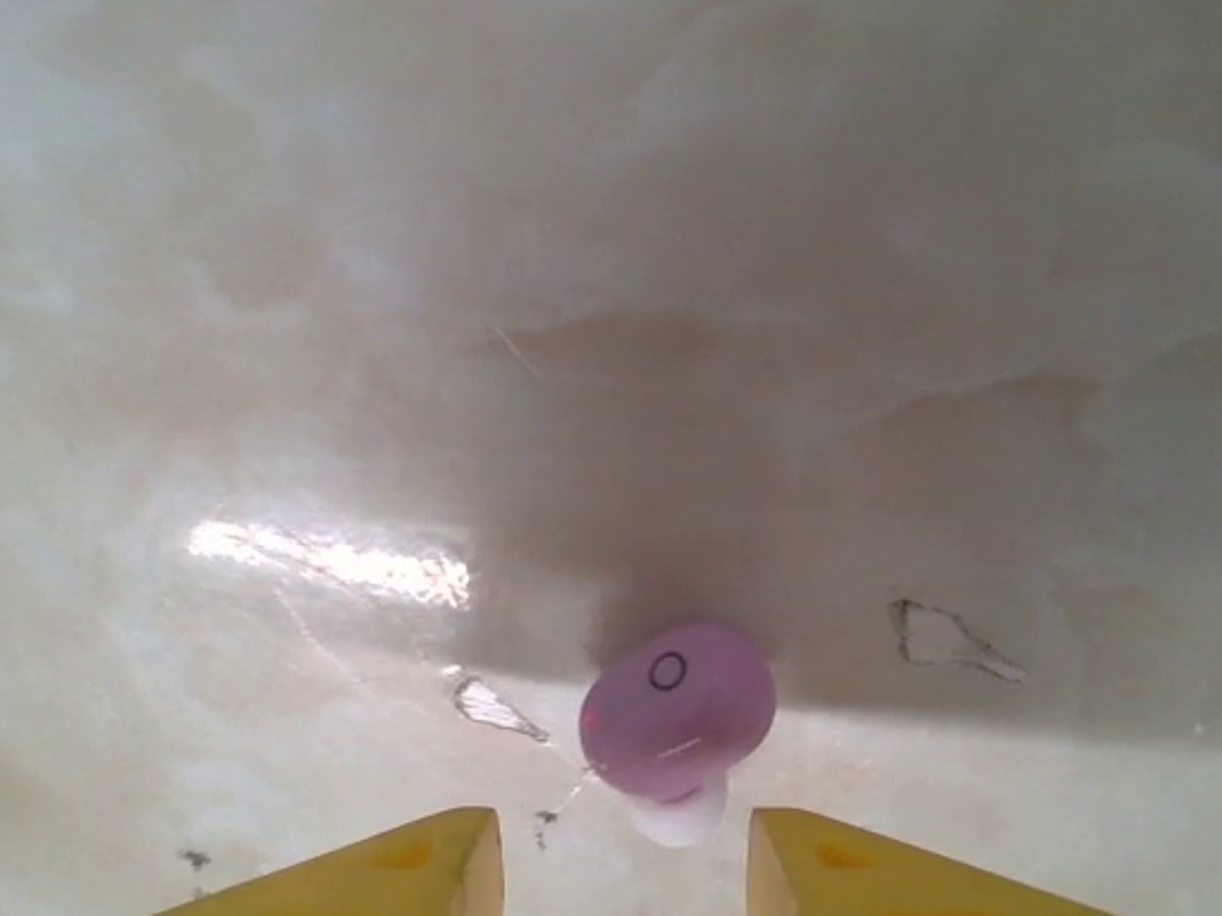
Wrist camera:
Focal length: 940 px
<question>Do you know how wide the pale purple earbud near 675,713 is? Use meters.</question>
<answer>0.018</answer>
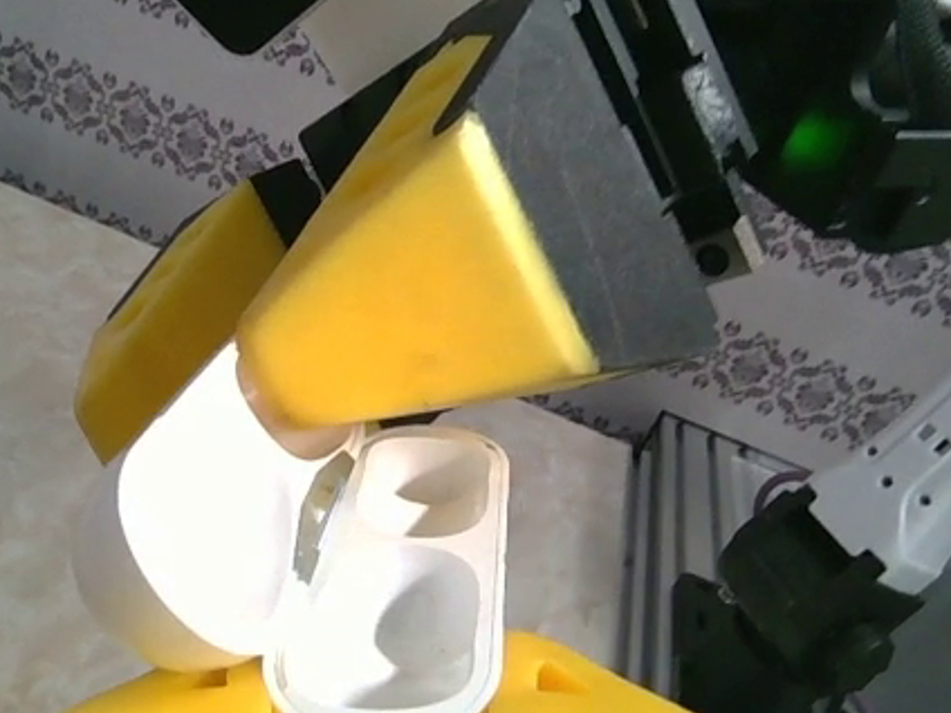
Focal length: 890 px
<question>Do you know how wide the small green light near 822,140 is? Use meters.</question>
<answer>0.017</answer>
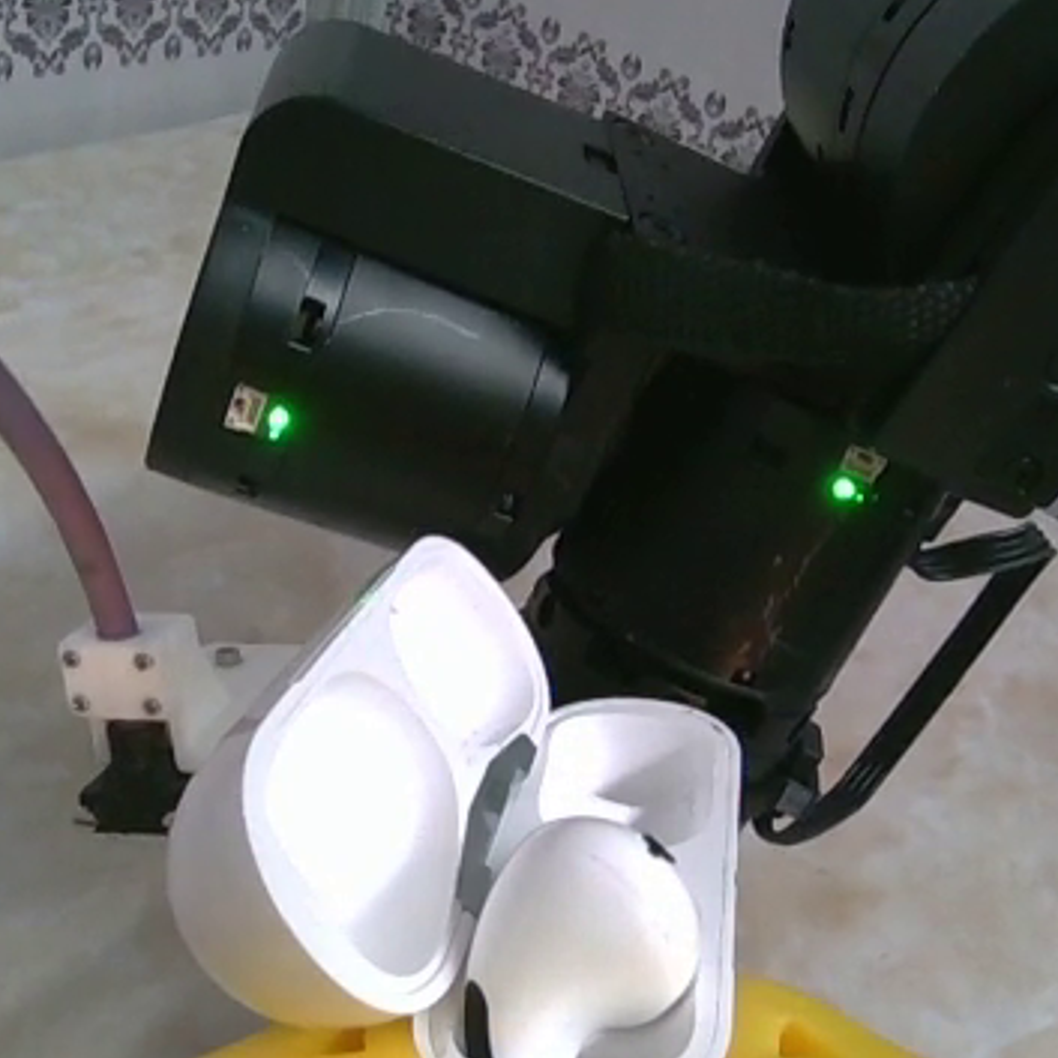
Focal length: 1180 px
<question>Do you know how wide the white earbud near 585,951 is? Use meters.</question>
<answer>0.015</answer>
